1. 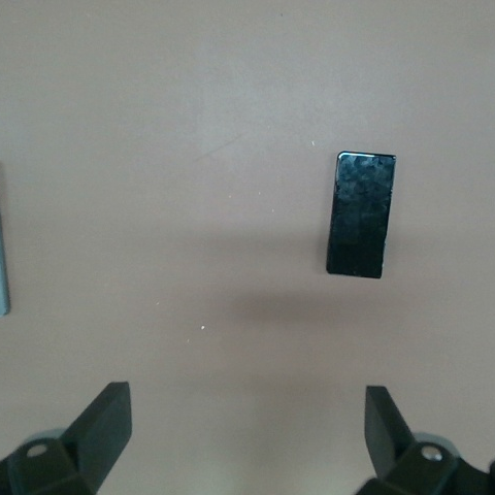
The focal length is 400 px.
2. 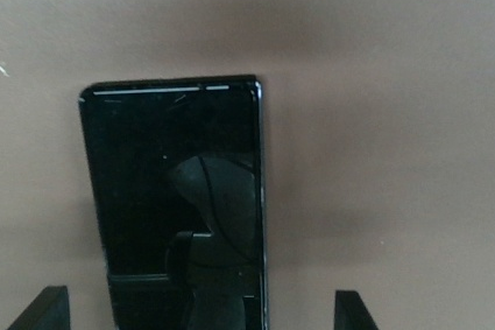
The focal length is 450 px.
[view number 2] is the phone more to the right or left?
left
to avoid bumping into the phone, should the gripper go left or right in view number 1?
left
